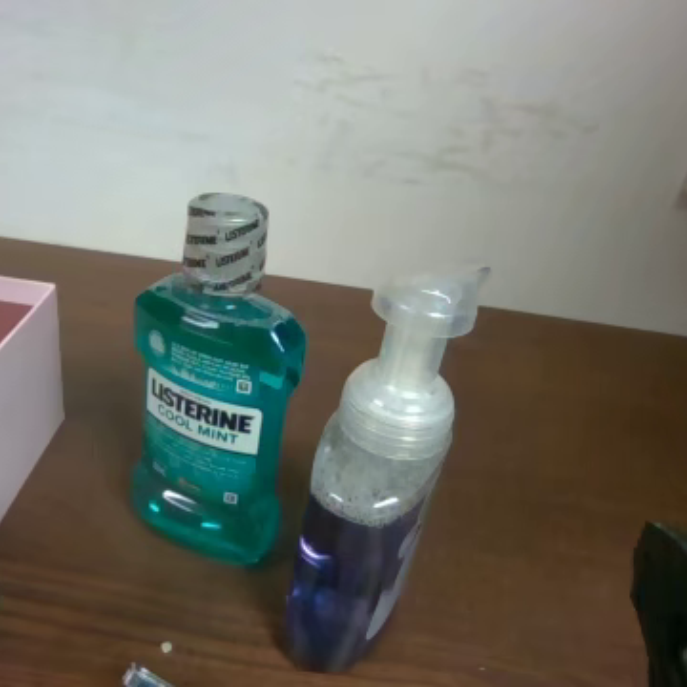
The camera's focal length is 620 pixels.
Along where the gripper points, the separation between its tips and the teal mouthwash bottle is 0.151 meters.
Relative to the end effector, the teal mouthwash bottle falls on the left.
